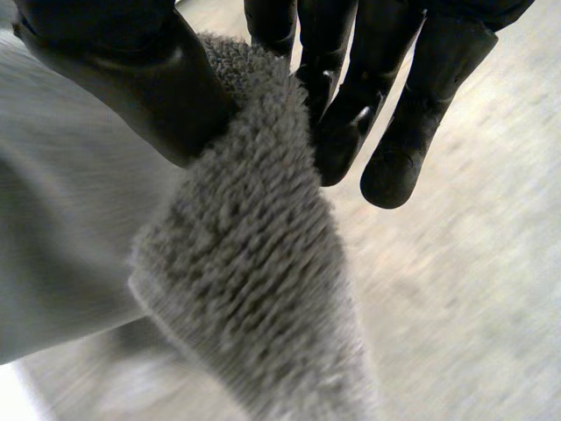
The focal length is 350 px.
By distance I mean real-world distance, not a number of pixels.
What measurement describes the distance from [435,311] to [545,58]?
43.6cm

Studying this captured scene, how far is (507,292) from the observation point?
53.4 cm

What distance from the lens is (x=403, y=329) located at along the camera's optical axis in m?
0.54

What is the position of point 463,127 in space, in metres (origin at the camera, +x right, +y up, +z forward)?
(0.297, 0.128, 0.548)

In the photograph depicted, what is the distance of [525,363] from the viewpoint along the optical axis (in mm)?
519

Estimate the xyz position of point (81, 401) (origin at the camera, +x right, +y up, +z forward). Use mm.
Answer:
(-325, -321, 566)

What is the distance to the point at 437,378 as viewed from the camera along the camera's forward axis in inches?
20.74

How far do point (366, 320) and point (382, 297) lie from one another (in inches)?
1.71

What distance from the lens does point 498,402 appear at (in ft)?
1.67

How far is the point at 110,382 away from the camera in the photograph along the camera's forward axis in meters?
0.57

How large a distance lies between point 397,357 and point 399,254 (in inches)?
6.26

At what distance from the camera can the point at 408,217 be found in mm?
545

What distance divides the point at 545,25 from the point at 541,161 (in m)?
0.22

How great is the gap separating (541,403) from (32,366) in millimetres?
810

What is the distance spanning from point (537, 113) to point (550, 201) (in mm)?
140

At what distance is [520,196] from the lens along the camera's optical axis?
538 mm

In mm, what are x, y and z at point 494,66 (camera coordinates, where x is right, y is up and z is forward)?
(348, 227, 548)

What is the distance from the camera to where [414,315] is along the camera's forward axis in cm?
53.9
